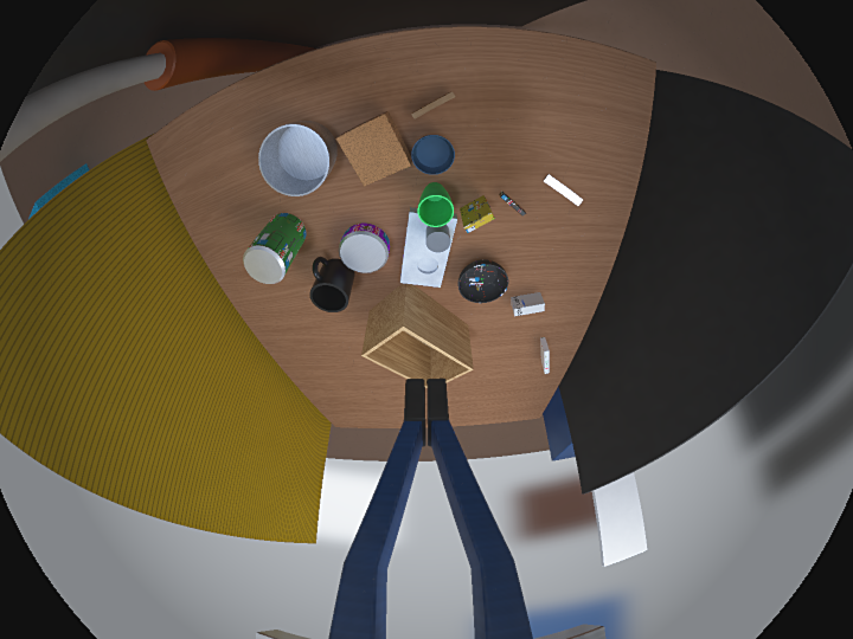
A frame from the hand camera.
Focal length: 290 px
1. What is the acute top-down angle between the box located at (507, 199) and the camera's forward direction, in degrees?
54
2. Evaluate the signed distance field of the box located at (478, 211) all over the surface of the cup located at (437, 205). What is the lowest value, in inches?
1.0
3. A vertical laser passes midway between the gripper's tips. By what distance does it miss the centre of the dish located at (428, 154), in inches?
0.4
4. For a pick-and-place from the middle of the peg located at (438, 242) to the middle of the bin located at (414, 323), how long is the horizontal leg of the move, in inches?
8.9
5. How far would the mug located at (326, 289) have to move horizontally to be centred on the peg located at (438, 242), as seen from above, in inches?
8.3
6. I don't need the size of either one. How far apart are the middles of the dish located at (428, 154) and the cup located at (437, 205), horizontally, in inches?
2.6
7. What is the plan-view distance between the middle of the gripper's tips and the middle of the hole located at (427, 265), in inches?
7.5
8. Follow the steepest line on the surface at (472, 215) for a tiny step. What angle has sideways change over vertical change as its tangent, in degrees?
1
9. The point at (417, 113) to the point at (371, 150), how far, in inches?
3.1
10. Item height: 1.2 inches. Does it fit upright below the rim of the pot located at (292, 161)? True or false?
True.
